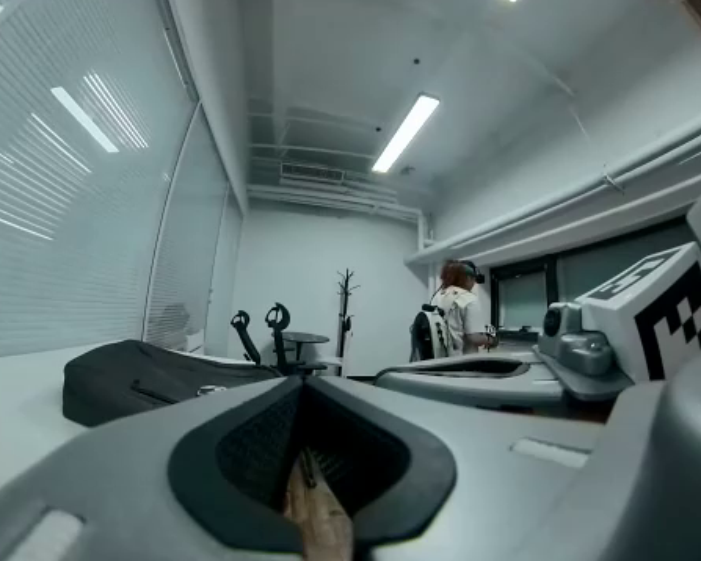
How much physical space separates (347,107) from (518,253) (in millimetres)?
2620

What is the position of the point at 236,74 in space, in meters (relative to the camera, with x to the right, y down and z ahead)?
(-0.988, -1.961, 1.581)

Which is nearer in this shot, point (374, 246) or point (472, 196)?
point (472, 196)

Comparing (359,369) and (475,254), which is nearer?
(475,254)

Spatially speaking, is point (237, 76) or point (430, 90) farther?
point (430, 90)

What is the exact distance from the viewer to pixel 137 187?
2.321 feet

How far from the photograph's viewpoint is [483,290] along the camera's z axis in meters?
3.30

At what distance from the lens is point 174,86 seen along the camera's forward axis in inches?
30.62

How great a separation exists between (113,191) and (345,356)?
340.0 centimetres

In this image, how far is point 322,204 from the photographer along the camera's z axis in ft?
11.54

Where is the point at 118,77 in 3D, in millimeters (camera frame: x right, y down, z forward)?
(-775, -723, 398)

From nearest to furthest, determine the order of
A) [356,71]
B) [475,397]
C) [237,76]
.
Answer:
[475,397], [237,76], [356,71]

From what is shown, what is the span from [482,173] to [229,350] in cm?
427.7

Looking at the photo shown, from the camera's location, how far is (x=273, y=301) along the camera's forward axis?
3290mm

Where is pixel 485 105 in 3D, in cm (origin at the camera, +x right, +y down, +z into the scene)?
(165.9, -195.0, 224.5)

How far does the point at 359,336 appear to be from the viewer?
3638mm

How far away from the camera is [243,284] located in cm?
317.2

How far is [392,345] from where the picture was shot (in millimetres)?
3781

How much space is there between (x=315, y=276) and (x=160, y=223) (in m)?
2.65

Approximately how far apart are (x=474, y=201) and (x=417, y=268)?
1.43 metres

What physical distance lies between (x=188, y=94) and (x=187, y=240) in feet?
3.14

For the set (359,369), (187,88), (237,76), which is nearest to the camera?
(187,88)

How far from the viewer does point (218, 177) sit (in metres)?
1.81
